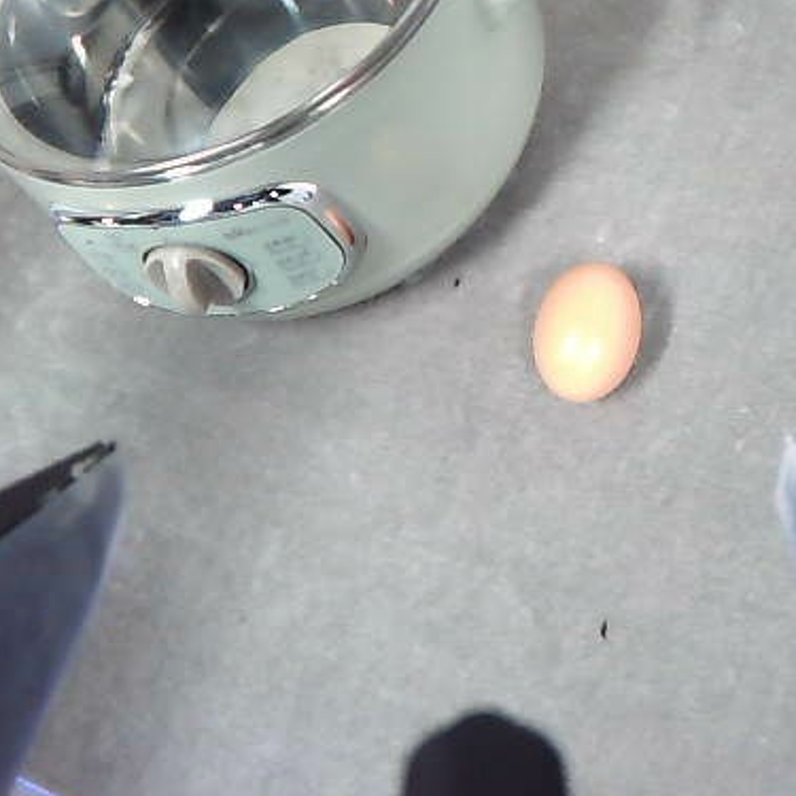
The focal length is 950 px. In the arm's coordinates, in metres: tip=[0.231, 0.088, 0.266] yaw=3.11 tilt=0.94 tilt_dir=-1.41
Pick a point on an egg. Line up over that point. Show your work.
Egg: at (586, 334)
Where the gripper would land: (635, 711)
Error right in the image ≈ -0.005 m
Error up in the image ≈ 0.130 m
Image right, in the arm's axes = (cos(yaw), sin(yaw)) = (cos(3.11), sin(3.11)) = (-1.000, 0.032)
Image up, in the arm's axes = (-sin(yaw), cos(yaw)) = (-0.032, -1.000)
Move = error right * image right + error up * image up = -0.005 * (-1.000, 0.032) + 0.130 * (-0.032, -1.000) = (0.001, -0.130) m
New position = tip + move = (0.231, 0.088) + (0.001, -0.130) = (0.232, -0.042) m
Distance to move = sqrt(0.001^2 + (-0.130)^2) = 0.130 m
Lined up before moving (within 0.02 m)? 0.130 >= 0.02, so no
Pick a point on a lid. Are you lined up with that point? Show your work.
Lid: at (139, 37)
Where the gripper would land: (635, 711)
Error right in the image ≈ -0.208 m
Error up in the image ≈ 0.294 m
Image right, in the arm's axes = (cos(yaw), sin(yaw)) = (cos(3.11), sin(3.11)) = (-1.000, 0.032)
Image up, in the arm's axes = (-sin(yaw), cos(yaw)) = (-0.032, -1.000)
Move = error right * image right + error up * image up = -0.208 * (-1.000, 0.032) + 0.294 * (-0.032, -1.000) = (0.199, -0.301) m
New position = tip + move = (0.231, 0.088) + (0.199, -0.301) = (0.430, -0.213) m
Distance to move = sqrt(0.199^2 + (-0.301)^2) = 0.361 m
Lined up (within 0.02 m)? 0.361 >= 0.02, so no
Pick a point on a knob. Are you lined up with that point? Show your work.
Knob: at (204, 281)
Where the gripper would land: (635, 711)
Error right in the image ≈ -0.146 m
Error up in the image ≈ 0.143 m
Image right, in the arm's axes = (cos(yaw), sin(yaw)) = (cos(3.11), sin(3.11)) = (-1.000, 0.032)
Image up, in the arm's axes = (-sin(yaw), cos(yaw)) = (-0.032, -1.000)
Move = error right * image right + error up * image up = -0.146 * (-1.000, 0.032) + 0.143 * (-0.032, -1.000) = (0.141, -0.148) m
New position = tip + move = (0.231, 0.088) + (0.141, -0.148) = (0.372, -0.060) m
Distance to move = sqrt(0.141^2 + (-0.148)^2) = 0.204 m
Lined up (within 0.02 m)? 0.204 >= 0.02, so no
